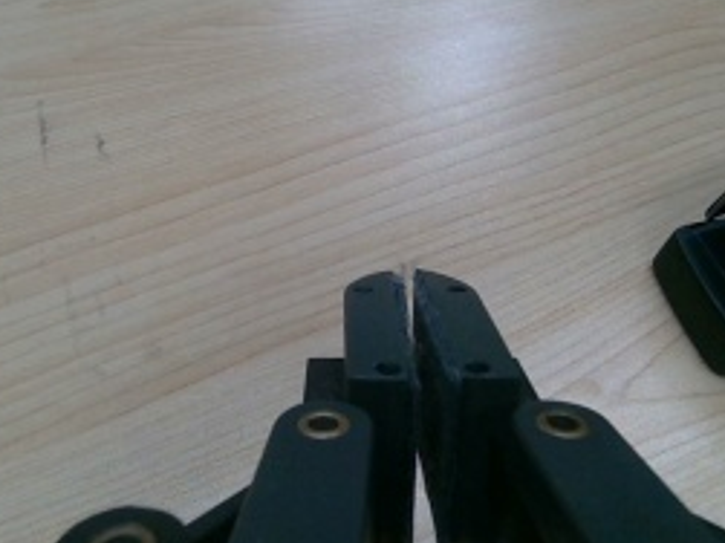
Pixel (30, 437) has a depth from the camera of 167 mm.
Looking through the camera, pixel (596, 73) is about 269 mm away.
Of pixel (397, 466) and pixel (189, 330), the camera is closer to pixel (397, 466).
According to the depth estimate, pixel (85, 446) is 165 mm from the camera.
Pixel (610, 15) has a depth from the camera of 295 mm.
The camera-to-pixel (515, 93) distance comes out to 260 mm.
